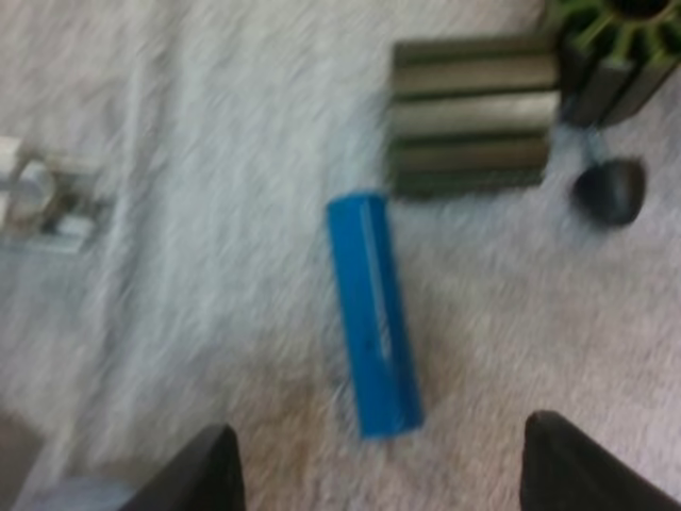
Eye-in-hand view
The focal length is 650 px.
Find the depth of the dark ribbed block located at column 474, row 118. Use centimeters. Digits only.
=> 16.0
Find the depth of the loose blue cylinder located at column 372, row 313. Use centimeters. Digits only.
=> 17.3
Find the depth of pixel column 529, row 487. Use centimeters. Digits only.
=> 10.2
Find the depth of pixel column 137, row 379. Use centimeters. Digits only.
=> 19.3
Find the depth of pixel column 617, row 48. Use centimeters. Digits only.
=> 15.6
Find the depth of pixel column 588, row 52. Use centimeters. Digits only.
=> 15.7
